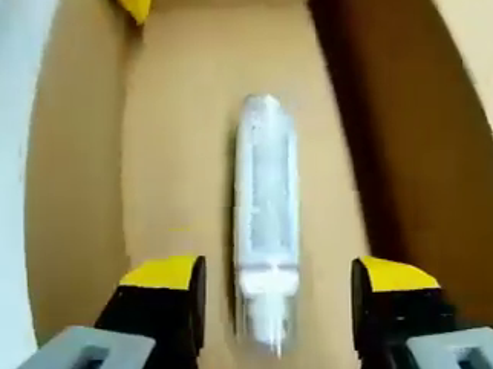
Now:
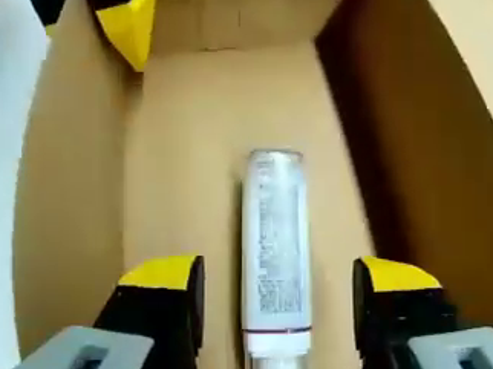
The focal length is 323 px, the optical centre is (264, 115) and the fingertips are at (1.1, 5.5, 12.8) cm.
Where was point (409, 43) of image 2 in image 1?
[396, 5]
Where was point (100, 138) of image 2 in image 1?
[104, 86]
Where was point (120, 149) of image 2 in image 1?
[121, 96]
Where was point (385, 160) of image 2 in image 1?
[373, 125]
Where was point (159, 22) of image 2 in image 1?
out of view
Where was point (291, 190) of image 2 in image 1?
[282, 137]
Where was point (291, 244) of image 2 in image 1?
[281, 185]
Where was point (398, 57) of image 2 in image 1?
[385, 18]
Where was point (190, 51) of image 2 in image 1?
[190, 6]
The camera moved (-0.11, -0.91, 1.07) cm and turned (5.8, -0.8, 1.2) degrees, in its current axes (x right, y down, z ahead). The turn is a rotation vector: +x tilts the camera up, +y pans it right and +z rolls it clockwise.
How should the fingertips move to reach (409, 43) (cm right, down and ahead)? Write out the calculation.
Same point in image 1: (396, 5)
Lens distortion: too large to triangulate
Estimated depth: about 14.3 cm
Right of the camera: about 7.0 cm
Down from the camera: about -3.5 cm
From the fingertips = (right, down, depth) - fingertips = (7.0, -3.5, 14.3) - (1.1, 5.5, 12.8) = (5.9, -9.0, 1.5) cm
Between the fingers? no
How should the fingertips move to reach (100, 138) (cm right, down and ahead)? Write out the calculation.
Same point in image 1: (104, 86)
Lens distortion: too large to triangulate
Estimated depth: about 13.5 cm
Right of the camera: about -7.6 cm
Down from the camera: about 1.1 cm
From the fingertips = (right, down, depth) - fingertips = (-7.6, 1.1, 13.5) - (1.1, 5.5, 12.8) = (-8.7, -4.4, 0.7) cm
Between the fingers? no
